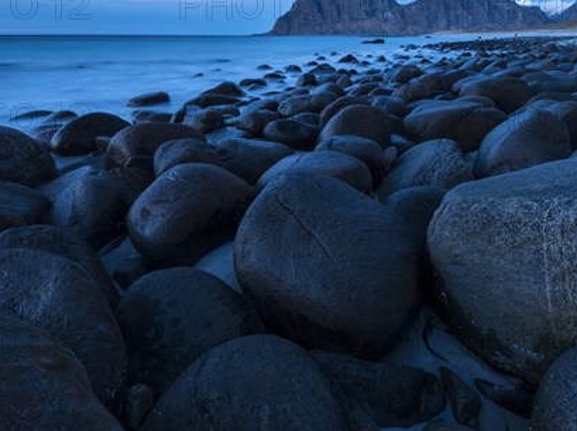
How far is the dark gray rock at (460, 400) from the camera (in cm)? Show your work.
Opposite edges: (448, 367), (469, 426)
Real size ≈ 23.9 cm
Apparent size = √((469 − 448)² + (426 − 367)²) = 63 px
Focal length ≈ 510 px
Depth = focal length × real size / apparent size = 510 × 23.9 / 63 = 193.5 cm
